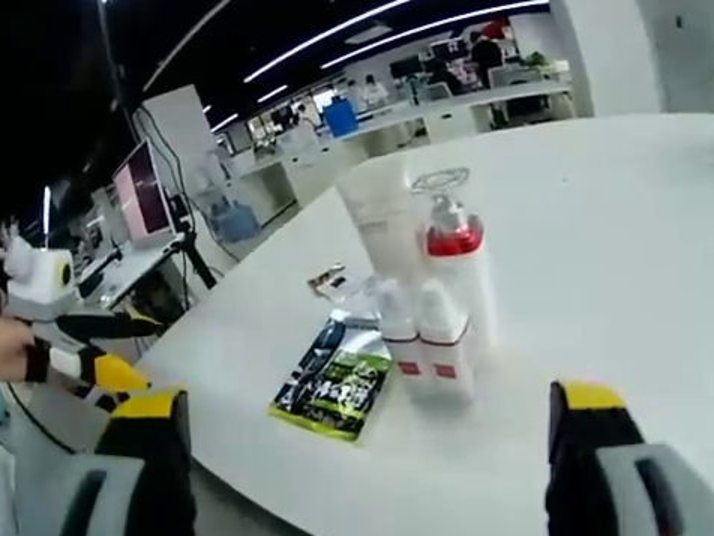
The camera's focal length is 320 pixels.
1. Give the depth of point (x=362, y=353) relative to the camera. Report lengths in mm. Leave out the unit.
320
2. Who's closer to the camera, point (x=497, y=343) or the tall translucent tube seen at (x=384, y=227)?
tall translucent tube seen at (x=384, y=227)
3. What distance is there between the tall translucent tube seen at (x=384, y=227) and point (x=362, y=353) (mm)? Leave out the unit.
153
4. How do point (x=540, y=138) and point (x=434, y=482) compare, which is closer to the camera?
point (x=434, y=482)
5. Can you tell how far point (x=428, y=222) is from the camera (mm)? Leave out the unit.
214
